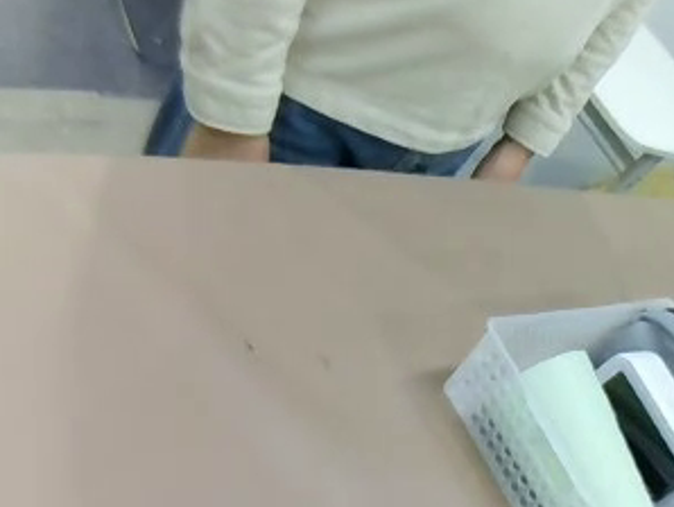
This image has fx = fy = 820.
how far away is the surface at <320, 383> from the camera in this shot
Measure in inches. Approx. 21.6 in.
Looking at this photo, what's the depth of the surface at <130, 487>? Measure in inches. Approx. 16.7 in.
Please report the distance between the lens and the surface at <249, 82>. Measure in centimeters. Approx. 62.9 cm.
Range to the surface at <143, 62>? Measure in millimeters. Approx. 2151 mm.
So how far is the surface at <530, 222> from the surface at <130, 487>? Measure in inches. Approx. 21.5 in.
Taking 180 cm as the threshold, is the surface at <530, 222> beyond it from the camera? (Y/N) N.
